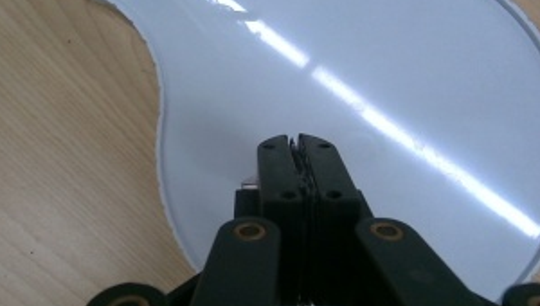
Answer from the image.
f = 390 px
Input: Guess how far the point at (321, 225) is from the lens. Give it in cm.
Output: 8.1 centimetres.
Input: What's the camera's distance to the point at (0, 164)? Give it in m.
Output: 0.183 metres.
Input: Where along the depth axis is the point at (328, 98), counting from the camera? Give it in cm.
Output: 16.4 centimetres.
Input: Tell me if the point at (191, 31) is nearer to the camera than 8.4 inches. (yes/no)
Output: Yes.
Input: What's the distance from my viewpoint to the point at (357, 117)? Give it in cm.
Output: 16.4 centimetres.
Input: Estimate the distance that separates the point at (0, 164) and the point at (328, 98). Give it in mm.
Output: 157 millimetres.
